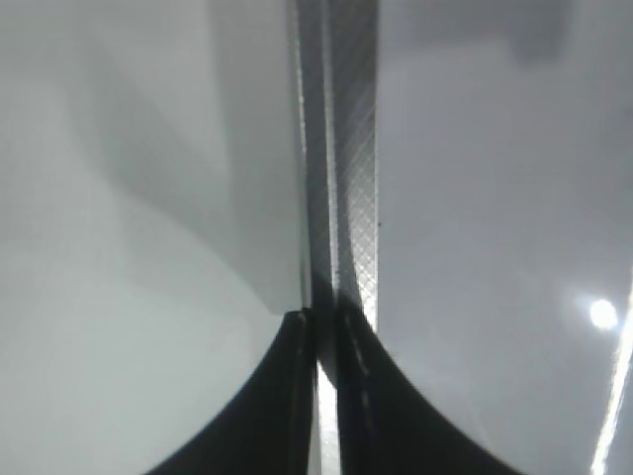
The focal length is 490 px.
the point at <336, 254> camera range: 0.121 m
depth order the point at <275, 361> vs the point at <614, 239> - farther: the point at <614, 239>
dist the point at <91, 104> to the point at <387, 396>: 0.081 m
